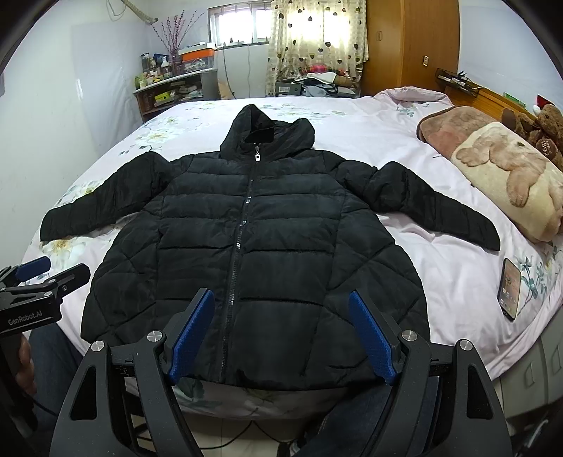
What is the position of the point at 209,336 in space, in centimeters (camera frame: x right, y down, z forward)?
(-8.1, 11.6, 22.4)

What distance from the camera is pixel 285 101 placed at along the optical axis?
42.19 inches

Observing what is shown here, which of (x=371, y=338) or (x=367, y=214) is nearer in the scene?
(x=371, y=338)

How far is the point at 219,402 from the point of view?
0.21 metres

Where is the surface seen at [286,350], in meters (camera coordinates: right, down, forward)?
(0.007, 0.123, 0.212)

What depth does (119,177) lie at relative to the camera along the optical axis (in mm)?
394

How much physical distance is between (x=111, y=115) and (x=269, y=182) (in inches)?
67.58

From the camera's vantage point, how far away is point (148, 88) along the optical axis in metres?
1.34

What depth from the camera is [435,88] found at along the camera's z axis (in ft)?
3.23

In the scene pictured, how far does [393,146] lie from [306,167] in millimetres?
425

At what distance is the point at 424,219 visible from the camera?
364 millimetres

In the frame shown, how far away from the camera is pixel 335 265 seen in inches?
11.20

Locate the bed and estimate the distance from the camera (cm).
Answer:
(440, 281), 28.1 cm

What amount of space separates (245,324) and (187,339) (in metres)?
0.17

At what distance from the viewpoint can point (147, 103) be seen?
1.49 metres

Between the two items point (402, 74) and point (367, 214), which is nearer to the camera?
point (367, 214)

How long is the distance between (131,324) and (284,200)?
1.060 ft

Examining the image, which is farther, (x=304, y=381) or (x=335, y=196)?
(x=335, y=196)

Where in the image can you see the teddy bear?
[547, 130]
